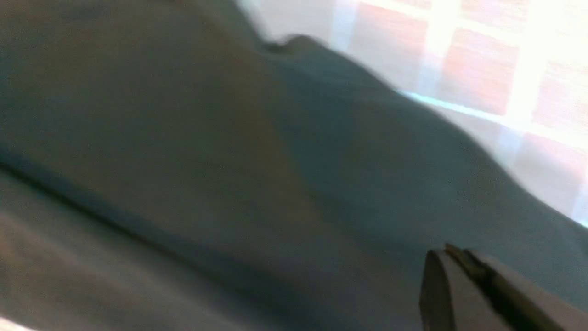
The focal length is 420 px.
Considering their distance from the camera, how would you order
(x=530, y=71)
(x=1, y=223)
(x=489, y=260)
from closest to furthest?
1. (x=489, y=260)
2. (x=1, y=223)
3. (x=530, y=71)

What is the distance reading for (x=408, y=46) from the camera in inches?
8.28

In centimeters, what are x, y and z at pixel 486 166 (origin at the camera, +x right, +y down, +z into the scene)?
(10.0, -0.2, 21.8)

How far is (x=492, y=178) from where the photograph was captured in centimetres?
21.7

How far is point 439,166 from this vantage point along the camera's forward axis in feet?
0.699

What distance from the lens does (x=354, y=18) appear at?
0.209 metres

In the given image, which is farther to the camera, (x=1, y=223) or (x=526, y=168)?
(x=526, y=168)

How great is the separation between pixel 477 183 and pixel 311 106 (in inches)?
3.74

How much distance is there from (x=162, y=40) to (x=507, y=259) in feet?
0.662

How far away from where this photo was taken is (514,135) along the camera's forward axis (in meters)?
0.215

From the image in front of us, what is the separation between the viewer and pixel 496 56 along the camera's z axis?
0.683ft

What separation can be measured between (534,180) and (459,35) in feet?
0.280

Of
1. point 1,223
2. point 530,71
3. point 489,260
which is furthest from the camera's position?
point 530,71

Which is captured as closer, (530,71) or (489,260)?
(489,260)

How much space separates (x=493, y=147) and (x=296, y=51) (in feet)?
0.372

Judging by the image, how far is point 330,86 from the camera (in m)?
0.210

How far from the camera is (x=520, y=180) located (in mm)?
220

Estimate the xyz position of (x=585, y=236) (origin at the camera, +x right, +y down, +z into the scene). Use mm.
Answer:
(155, 35, 221)

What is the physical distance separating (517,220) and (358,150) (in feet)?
0.298

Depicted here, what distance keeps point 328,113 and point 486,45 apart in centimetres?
8.5

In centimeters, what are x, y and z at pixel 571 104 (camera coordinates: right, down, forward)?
(13.9, -3.3, 21.0)

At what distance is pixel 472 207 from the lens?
213mm
